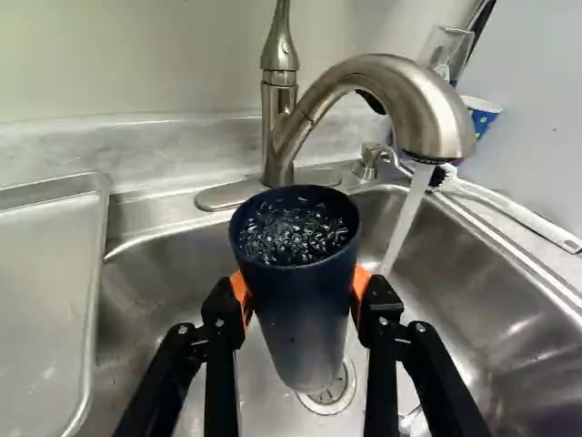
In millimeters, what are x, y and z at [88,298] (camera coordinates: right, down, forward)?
(-199, 69, 203)

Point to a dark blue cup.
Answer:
[303, 319]

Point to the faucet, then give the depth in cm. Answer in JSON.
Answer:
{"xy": [400, 86], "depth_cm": 14.8}

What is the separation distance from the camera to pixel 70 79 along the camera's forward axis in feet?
0.847

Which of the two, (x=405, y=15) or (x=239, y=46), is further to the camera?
(x=405, y=15)

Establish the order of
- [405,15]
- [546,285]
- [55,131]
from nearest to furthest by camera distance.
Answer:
[55,131], [546,285], [405,15]

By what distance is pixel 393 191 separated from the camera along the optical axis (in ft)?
1.425

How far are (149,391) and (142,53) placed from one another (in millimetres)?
369

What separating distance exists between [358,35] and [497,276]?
1.506 feet

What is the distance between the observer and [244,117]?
0.360 meters

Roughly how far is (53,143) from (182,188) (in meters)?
0.157

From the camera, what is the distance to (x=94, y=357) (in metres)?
0.173

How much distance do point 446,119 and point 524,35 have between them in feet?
1.423

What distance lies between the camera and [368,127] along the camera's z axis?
0.478 m

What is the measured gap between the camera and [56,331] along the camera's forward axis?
18.4 cm

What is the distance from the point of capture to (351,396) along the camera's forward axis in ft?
1.188

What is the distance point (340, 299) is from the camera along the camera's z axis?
10.9 centimetres

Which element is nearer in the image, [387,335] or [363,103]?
[387,335]

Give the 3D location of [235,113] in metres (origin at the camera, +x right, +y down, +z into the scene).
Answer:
(-0.104, -0.185, 0.358)
